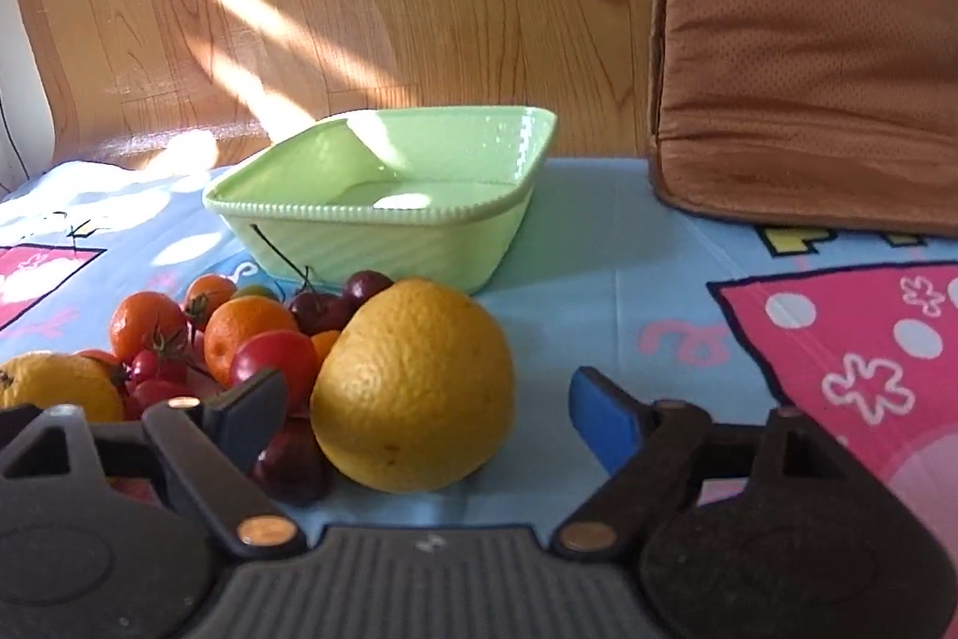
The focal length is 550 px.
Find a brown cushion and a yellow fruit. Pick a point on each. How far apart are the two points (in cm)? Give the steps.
Brown cushion: at (833, 33), depth ≈ 31.1 cm
Yellow fruit: at (412, 403), depth ≈ 13.6 cm
Offset across the image ≈ 38.2 cm
Depth offset = 31.1 - 13.6 = 17.5 cm
Straight-line distance = √(offset across the image² + depth offset²) = √(38.2² + 17.5²) = 42.0 cm
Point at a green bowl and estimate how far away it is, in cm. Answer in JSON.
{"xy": [396, 192], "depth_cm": 37.7}
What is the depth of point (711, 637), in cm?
3.6
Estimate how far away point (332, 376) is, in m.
0.149
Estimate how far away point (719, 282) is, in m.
0.237
